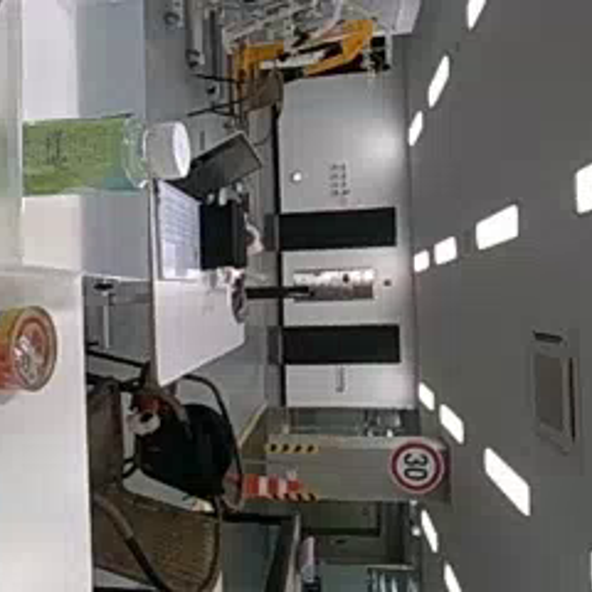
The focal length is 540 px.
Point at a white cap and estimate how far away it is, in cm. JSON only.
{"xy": [168, 154], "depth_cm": 38.9}
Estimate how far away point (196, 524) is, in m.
1.657
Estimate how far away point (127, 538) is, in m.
1.209
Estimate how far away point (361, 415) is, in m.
6.791
